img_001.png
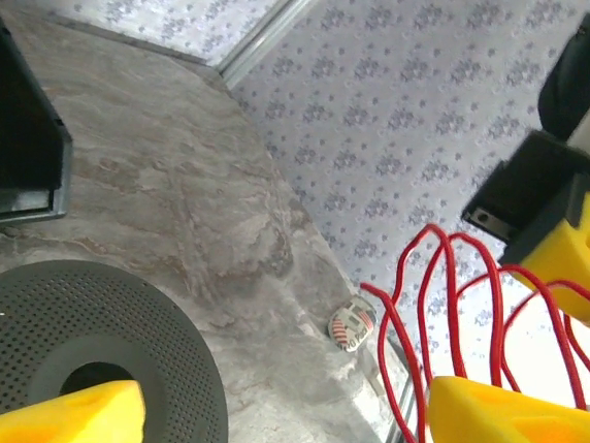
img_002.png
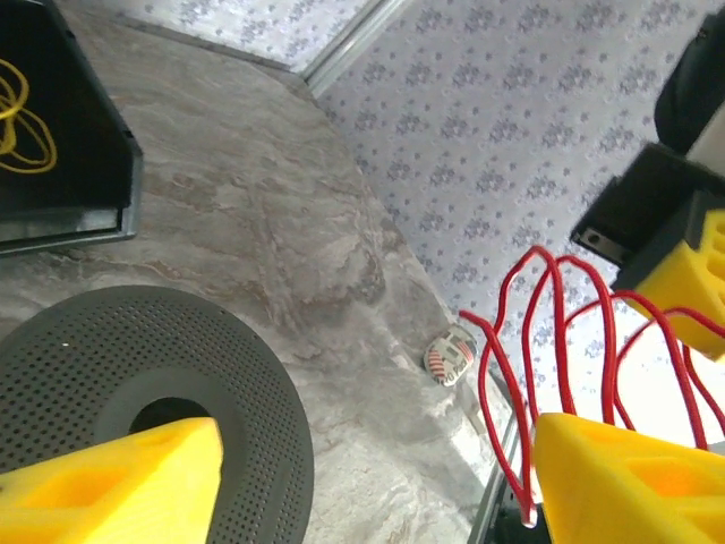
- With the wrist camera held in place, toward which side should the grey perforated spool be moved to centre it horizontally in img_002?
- right
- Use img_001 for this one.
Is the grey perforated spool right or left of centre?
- left
